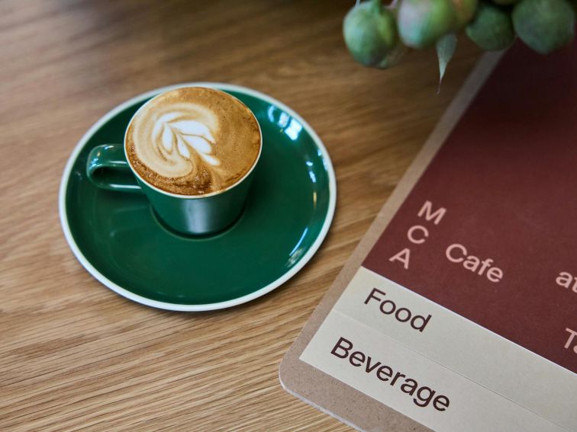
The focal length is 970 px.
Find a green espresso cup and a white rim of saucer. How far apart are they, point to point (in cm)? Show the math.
Green espresso cup: at (166, 202), depth ≈ 47.6 cm
White rim of saucer: at (198, 305), depth ≈ 47.0 cm
Offset across the image ≈ 5.3 cm
Depth offset = 47.6 − 47.0 = 0.6 cm
Total distance = √(offset across the image² + depth offset²) = √(5.3² + 0.6²) = 5.3 cm
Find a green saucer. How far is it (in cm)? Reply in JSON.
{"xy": [208, 258], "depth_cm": 49.6}
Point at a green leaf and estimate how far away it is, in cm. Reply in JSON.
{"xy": [445, 53], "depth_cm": 45.2}
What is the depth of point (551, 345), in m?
0.472
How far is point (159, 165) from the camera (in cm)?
47.3
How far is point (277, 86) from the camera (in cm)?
56.4
